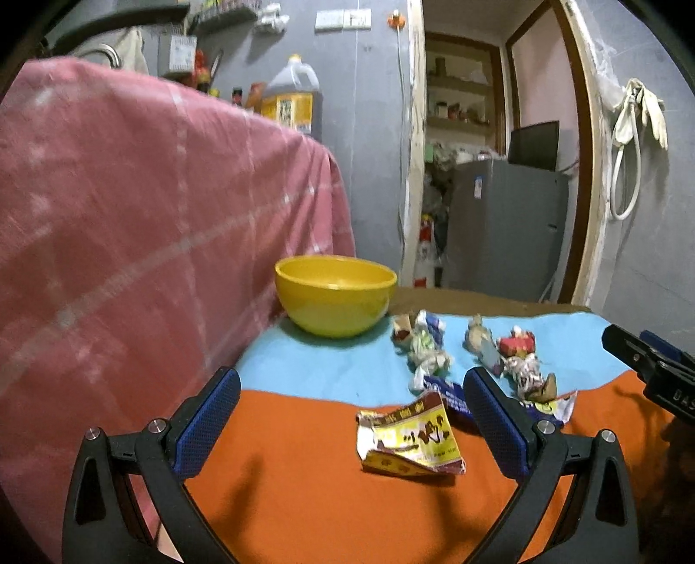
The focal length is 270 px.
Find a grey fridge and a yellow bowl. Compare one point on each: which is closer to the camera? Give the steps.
Grey fridge: pixel (508, 212), depth ≈ 98.3 cm
Yellow bowl: pixel (331, 296), depth ≈ 24.2 cm
Compare the depths: 24.2 < 98.3
Answer: yellow bowl
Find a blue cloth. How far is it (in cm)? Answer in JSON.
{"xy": [363, 371], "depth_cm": 23.5}
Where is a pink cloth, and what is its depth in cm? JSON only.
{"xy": [153, 204], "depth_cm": 11.8}
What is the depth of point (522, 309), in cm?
33.3
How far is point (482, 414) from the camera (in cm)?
8.9
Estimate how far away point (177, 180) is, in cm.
13.4
